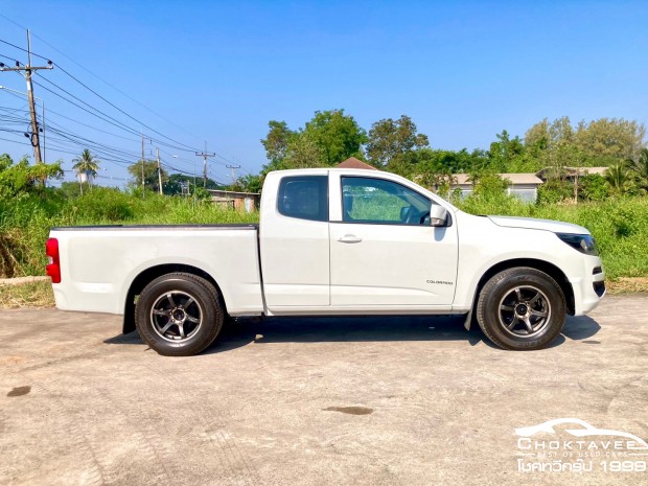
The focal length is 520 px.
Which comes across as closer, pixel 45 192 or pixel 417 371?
pixel 417 371

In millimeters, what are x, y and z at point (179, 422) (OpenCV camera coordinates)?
(-1029, 1278, 3684)

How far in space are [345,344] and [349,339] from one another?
0.22m

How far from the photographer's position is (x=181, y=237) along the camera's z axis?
16.9ft

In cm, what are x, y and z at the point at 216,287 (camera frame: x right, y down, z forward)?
(-110, 46, 530)

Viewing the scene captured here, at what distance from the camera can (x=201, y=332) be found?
16.9 feet

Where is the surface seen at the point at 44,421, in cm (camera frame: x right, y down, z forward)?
(-202, 129, 375)

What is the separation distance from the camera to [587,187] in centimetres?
4647

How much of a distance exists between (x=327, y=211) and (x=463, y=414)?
2.34 metres

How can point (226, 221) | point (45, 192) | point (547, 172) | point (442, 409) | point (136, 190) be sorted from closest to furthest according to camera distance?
point (442, 409) < point (226, 221) < point (45, 192) < point (136, 190) < point (547, 172)

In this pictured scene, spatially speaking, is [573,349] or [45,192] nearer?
[573,349]

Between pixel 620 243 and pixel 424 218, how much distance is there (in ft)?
24.6

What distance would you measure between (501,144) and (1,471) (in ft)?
238

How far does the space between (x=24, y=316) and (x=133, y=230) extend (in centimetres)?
352

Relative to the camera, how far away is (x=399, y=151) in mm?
76455

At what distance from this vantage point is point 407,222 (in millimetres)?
5231

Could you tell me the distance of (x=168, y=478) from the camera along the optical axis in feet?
9.72

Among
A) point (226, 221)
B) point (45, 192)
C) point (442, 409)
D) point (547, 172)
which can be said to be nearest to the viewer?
point (442, 409)

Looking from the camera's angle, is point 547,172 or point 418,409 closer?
point 418,409

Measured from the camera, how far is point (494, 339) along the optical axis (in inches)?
202

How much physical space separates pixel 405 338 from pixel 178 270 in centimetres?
257

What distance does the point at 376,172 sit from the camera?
5287 mm

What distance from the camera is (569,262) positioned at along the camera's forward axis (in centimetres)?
513
